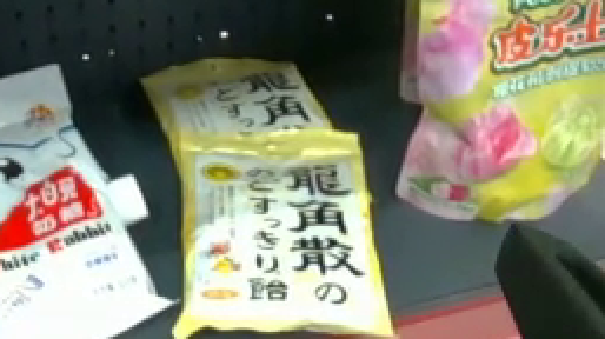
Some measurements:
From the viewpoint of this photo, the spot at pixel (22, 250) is 0.450 m away.
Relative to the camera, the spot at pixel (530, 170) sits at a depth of 0.568 m.
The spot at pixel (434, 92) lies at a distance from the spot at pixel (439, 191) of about 0.075 m.
